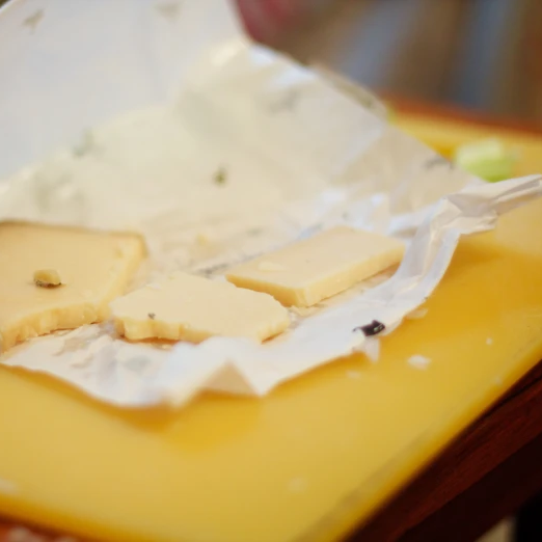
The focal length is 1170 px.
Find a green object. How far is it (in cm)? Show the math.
Location: (486, 160)
Endpoints: (455, 153), (514, 166)
Apparent size = √((514 - 455)² + (166 - 153)²) = 60 px
Physical size ≈ 3.0 cm
Distance = focal length × physical size / apparent size = 1170 × 3.0 / 60 = 58.5 cm
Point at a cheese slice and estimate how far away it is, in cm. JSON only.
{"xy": [10, 291], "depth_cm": 43.7}
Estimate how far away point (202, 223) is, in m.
0.529
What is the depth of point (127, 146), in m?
0.580
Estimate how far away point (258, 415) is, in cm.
38.4
